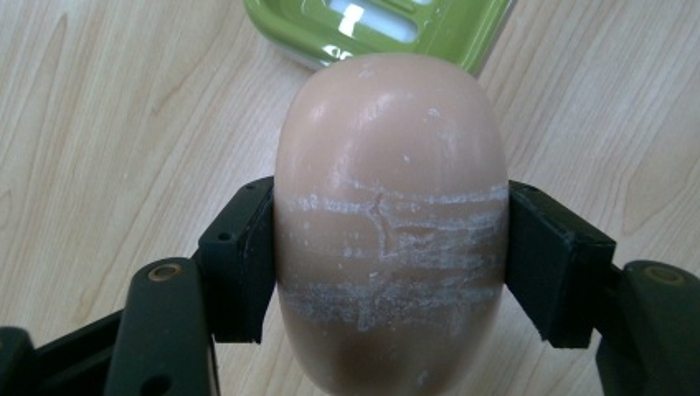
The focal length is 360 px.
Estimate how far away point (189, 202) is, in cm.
17.4
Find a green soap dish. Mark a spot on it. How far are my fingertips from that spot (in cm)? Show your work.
Where the fingertips would meet: at (382, 204), depth ≈ 11.2 cm
Green soap dish: at (395, 28), depth ≈ 15.1 cm
Ahead = object depth - fingertip depth = 15.1 - 11.2 = 3.9 cm
Right of the fingertips ≈ 0.9 cm
Down from the fingertips ≈ -7.4 cm
Straight-line distance = √(ahead² + right² + down²) = √(3.9² + 0.9² + (-7.4)²) = 8.4 cm
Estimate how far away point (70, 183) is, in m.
0.178
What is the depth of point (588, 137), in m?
0.159
